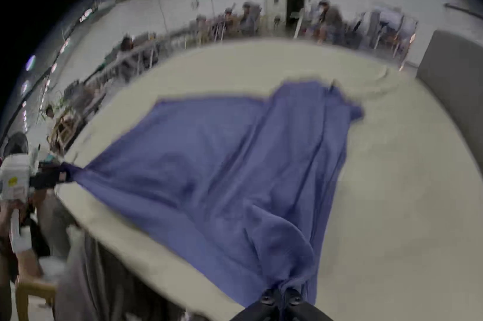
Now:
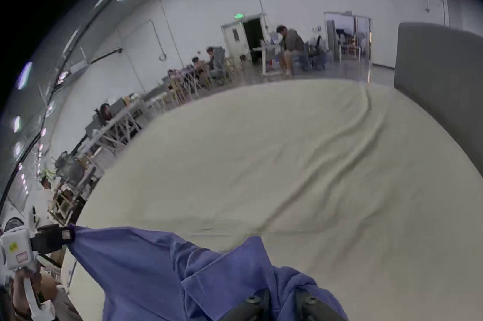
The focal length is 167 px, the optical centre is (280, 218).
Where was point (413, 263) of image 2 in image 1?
[397, 162]
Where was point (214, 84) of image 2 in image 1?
[242, 35]
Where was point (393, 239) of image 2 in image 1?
[381, 142]
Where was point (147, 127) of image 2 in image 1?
[173, 54]
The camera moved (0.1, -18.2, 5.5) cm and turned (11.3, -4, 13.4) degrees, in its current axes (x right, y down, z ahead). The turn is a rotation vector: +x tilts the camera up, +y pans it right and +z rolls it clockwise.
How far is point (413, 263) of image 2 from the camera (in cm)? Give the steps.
In image 1: (397, 162)
Lens distortion: too large to triangulate
Depth: about 21.0 cm
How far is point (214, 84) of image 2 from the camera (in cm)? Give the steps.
In image 1: (242, 35)
Lens distortion: too large to triangulate
Depth: about 325.0 cm
